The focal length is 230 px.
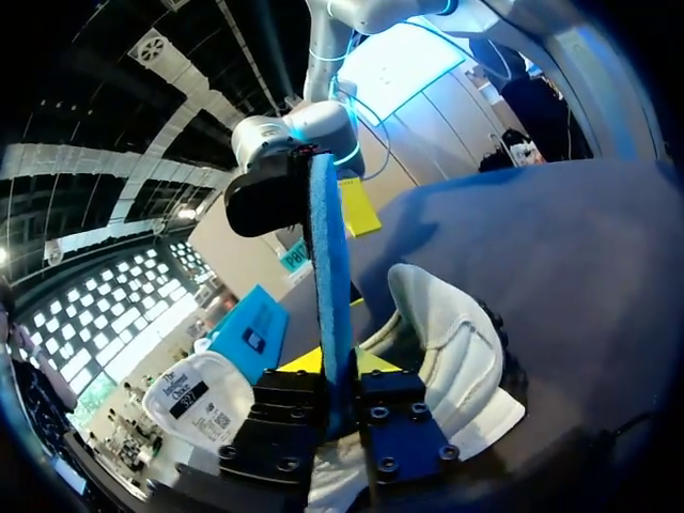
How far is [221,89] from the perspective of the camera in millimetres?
3606

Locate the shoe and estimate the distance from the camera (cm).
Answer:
[453, 353], 8.4 cm

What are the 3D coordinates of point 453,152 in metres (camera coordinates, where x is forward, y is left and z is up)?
(1.987, -1.207, 1.165)

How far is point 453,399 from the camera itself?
0.270 feet

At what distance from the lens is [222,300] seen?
3.688 m

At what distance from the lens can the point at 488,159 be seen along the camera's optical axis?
1815 millimetres

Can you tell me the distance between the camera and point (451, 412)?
8.2 cm

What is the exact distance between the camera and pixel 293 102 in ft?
15.267

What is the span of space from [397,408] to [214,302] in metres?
4.336

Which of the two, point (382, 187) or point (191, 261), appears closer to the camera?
point (382, 187)

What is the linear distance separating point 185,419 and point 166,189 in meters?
7.637

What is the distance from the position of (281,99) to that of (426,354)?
654.2cm

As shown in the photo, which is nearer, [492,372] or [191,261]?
[492,372]

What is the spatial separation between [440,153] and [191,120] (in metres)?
5.729

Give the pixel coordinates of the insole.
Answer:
(328, 267)

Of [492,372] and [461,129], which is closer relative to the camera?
[492,372]

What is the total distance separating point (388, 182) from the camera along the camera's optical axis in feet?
6.705

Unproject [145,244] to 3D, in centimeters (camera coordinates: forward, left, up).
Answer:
(586.3, 697.5, 62.8)

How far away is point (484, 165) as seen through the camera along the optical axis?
1871 mm
